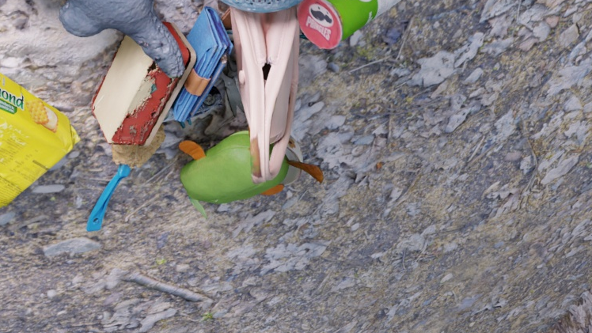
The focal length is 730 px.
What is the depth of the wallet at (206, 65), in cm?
98.1
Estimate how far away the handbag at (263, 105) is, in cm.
94.0
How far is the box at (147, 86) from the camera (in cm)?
96.8
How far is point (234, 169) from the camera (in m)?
1.083
